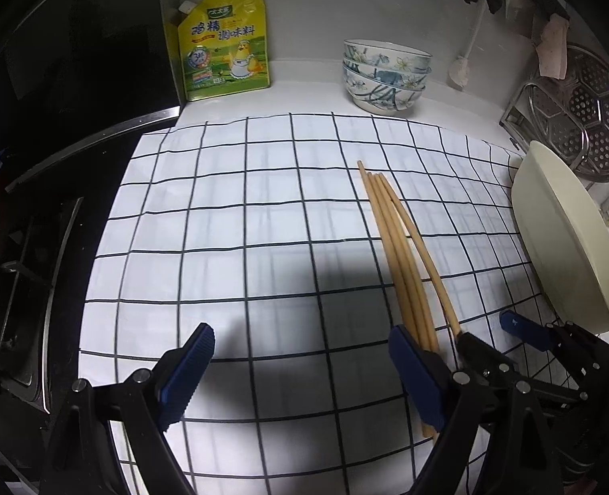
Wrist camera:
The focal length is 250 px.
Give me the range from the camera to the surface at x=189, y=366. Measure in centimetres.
8
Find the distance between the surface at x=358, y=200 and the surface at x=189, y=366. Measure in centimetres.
18
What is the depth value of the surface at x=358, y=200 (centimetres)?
20
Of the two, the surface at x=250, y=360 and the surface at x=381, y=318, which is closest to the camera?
surface at x=250, y=360
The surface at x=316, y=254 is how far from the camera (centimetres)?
17
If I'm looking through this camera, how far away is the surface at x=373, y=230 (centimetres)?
19
